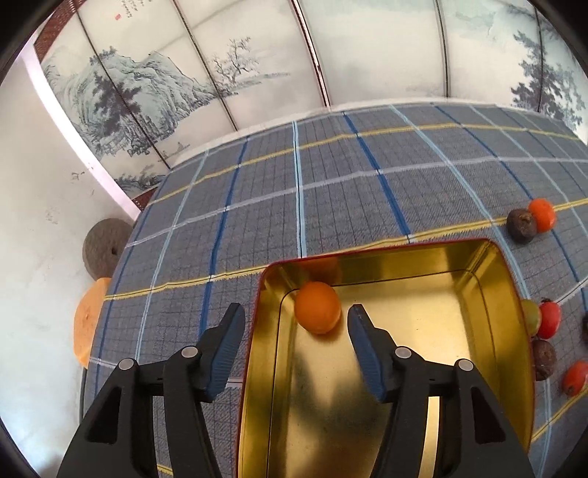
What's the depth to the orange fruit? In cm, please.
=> 14.8
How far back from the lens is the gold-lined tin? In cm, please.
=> 15.8
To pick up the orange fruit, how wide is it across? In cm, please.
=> 3.3
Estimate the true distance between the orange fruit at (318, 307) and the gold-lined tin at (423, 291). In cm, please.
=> 8.7
